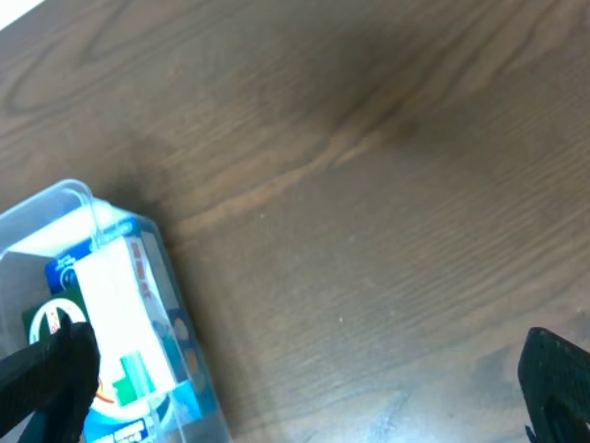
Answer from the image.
### Figure out the distance from the fingertips to the container located at <5, 259>. Measure in cm. Leave out the unit.
35.4

